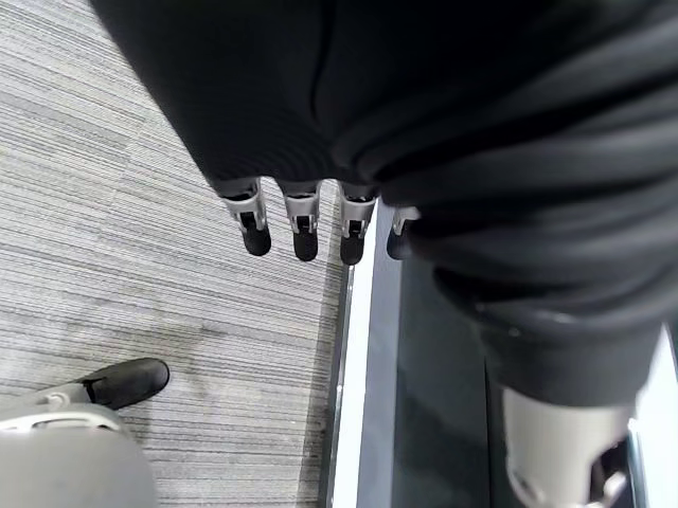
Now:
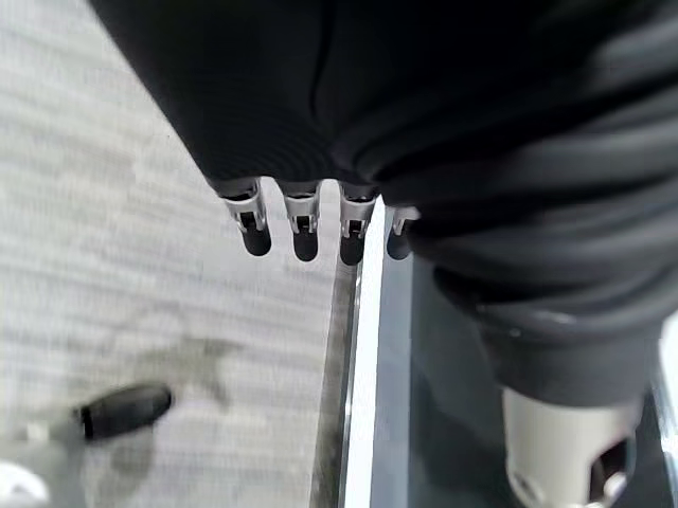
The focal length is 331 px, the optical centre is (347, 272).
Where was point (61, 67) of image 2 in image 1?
[52, 43]
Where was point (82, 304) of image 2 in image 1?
[79, 283]
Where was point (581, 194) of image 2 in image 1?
on the gripper
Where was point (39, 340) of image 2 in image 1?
[37, 317]
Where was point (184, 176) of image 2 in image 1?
[178, 158]
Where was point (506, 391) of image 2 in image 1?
on the gripper
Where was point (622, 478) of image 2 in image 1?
on the gripper
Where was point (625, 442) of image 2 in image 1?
on the gripper
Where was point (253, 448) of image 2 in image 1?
[248, 421]
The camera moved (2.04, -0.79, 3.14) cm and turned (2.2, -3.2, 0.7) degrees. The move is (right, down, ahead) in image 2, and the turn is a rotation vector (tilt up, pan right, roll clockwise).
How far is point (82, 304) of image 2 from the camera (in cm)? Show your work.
Same point in image 1: (79, 283)
Lens distortion: small
Without the rotation = (79, 283) rotated by (-2.2, 3.2, -0.7) degrees = (108, 298)
Disparity in x = 108 - 82 = 26 px
Pixels from centre = 108 - 347 = -239 px
Depth = (focal length · move right - pixels from centre · move ahead) / disparity = (331 · 2.04 - (-239) · 3.14) / 26 = (675.24 - (-750.46)) / 26 = 1425.7 / 26 = 54.8 cm
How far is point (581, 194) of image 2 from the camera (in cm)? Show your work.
Same point in image 1: it moves with the camera, so can't triangulate
Estimated depth ≈ 5.4 cm
